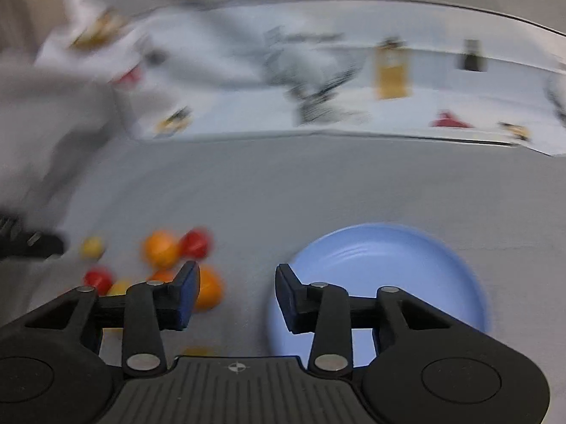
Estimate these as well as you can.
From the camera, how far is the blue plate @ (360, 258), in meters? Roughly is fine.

approx. 0.30 meters

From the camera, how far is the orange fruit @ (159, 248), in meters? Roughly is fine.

approx. 0.31 meters

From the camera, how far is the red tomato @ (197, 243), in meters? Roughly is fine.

approx. 0.33 meters

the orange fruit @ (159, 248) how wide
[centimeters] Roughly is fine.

approx. 4 centimeters

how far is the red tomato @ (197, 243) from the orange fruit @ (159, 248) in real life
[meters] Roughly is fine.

approx. 0.04 meters

